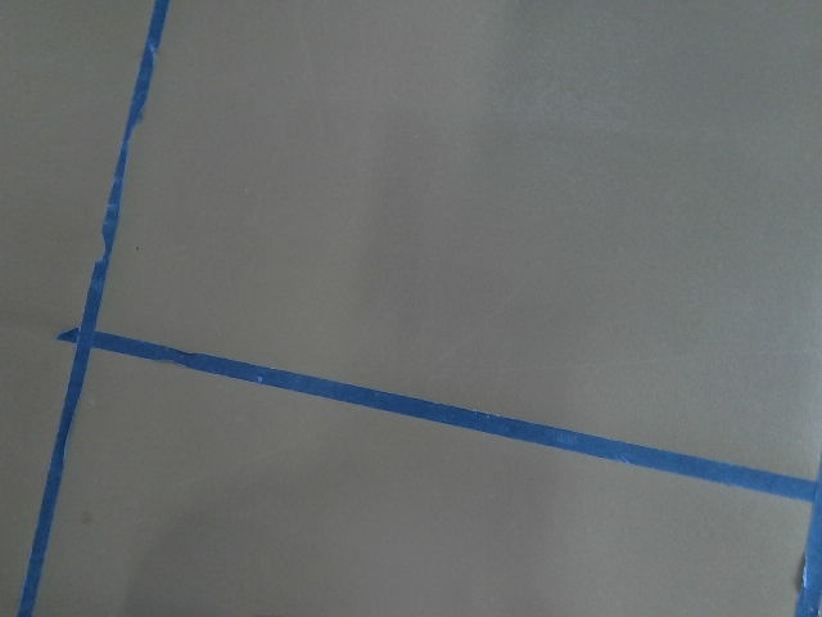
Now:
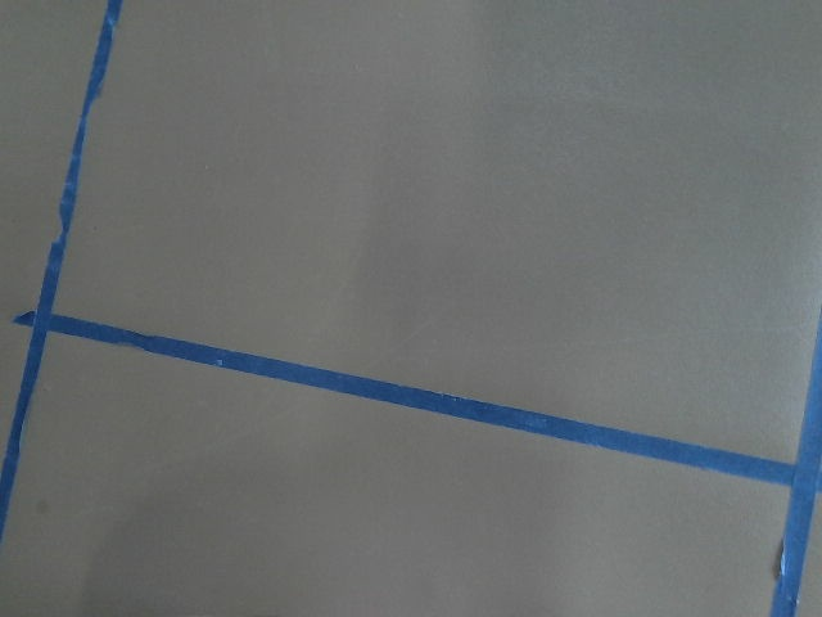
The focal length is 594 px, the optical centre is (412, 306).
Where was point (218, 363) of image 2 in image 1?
[259, 379]
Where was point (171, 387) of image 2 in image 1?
[212, 403]
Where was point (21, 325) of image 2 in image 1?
[64, 342]
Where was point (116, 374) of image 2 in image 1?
[158, 390]
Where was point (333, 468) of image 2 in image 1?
[370, 482]
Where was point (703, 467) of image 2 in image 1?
[728, 483]
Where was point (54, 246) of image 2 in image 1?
[97, 265]
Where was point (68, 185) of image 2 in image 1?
[111, 207]
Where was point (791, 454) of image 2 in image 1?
[813, 471]
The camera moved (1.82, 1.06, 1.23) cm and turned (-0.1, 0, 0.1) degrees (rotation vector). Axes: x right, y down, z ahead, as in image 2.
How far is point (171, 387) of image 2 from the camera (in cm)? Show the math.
Match in image 1: (212, 403)
Lens distortion: small
Without the rotation = (212, 403) rotated by (0.1, 0, -0.1) degrees = (212, 402)
Parallax in x = 212 - 171 = 41 px
Pixels from centre = 212 - 412 = -200 px
Depth = (focal length * move right - pixels from centre * move ahead) / parallax = (594 * 1.82 - (-200) * 1.23) / 41 = (1081.08 - (-246)) / 41 = 1327.08 / 41 = 32.4 cm
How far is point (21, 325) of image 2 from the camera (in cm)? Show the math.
Match in image 1: (64, 342)
Lens distortion: small
Without the rotation = (64, 342) rotated by (0.1, 0, -0.1) degrees = (64, 342)
Parallax in x = 64 - 21 = 43 px
Pixels from centre = 64 - 412 = -348 px
Depth = (focal length * move right - pixels from centre * move ahead) / parallax = (594 * 1.82 - (-348) * 1.23) / 43 = (1081.08 - (-428.04)) / 43 = 1509.12 / 43 = 35.1 cm
